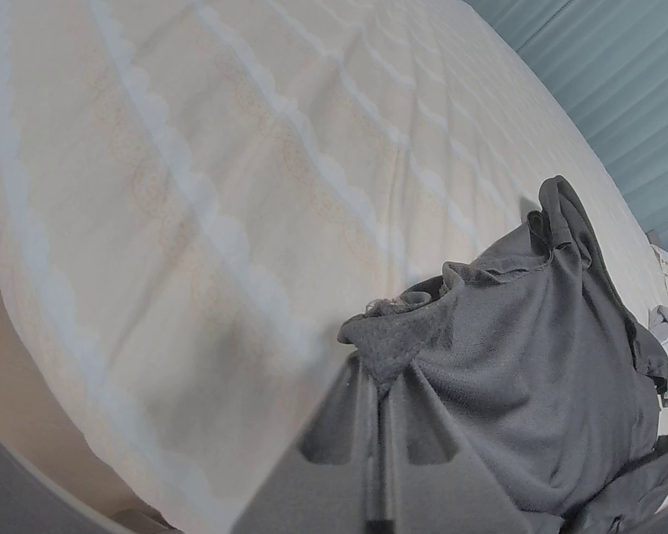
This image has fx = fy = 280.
Pick the farther one: the point at [361, 98] or the point at [126, 314]. Answer: point at [361, 98]
the depth at the point at [578, 204]? Give it in centimetres. A rough figure will do. Answer: 22
Check if the point at [184, 56] is closer to camera than the point at [604, 314]. True or false? Answer: true
Tell me the distance from the camera to the point at [374, 137]. Give it in centimetres. A rough figure will do. Answer: 19
From this vantage point, how far off is the point at [226, 381]? Give it in centimetres. A rough figure will do. Answer: 11
